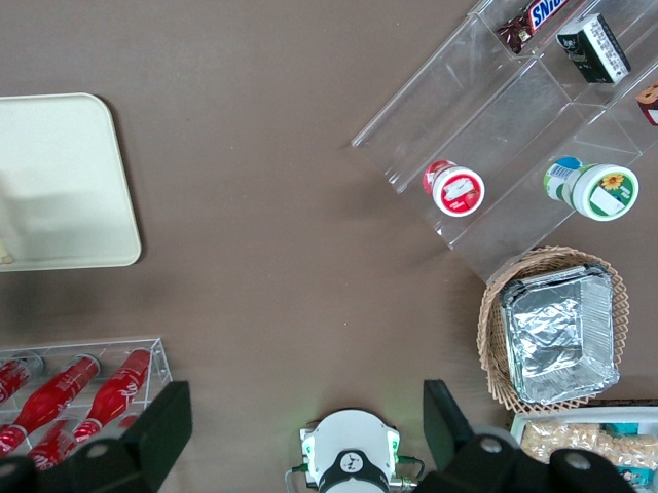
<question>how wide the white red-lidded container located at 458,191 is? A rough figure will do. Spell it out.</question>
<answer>fifty-one millimetres</answer>
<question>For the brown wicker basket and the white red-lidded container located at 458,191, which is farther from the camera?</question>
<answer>the brown wicker basket</answer>
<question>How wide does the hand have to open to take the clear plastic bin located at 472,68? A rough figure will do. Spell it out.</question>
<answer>ninety-seven millimetres</answer>
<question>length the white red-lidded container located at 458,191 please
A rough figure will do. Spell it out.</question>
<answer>seventy-two millimetres</answer>
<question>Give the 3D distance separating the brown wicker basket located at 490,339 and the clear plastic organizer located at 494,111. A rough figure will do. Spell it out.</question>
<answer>three hundred fifty millimetres</answer>
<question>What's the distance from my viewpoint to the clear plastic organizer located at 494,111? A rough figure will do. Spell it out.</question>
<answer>five hundred seventy-two millimetres</answer>
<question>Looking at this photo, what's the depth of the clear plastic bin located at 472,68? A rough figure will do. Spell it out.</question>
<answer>five hundred fifty-four millimetres</answer>
